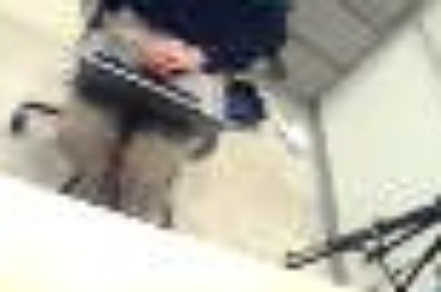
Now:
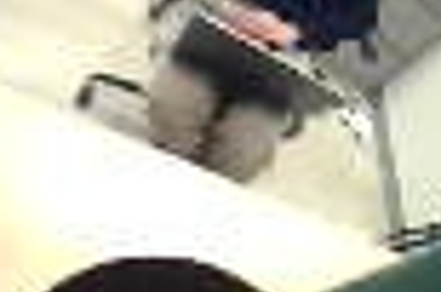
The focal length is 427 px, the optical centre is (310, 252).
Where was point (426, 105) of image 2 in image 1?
[357, 111]
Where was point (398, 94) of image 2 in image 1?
[332, 101]
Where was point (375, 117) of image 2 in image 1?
[311, 123]
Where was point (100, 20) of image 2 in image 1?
[37, 46]
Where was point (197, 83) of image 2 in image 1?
[102, 113]
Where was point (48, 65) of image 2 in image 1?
out of view
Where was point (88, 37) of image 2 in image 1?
[25, 64]
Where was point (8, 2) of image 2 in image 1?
out of view
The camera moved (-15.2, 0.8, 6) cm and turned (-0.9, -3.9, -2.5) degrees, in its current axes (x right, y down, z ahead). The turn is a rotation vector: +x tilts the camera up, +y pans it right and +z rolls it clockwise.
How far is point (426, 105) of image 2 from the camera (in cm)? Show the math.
In image 1: (357, 111)
Lens distortion: too large to triangulate
Estimated depth ≈ 210.2 cm
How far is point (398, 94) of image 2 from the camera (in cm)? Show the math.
In image 1: (332, 101)
Lens distortion: too large to triangulate
Estimated depth ≈ 229.5 cm
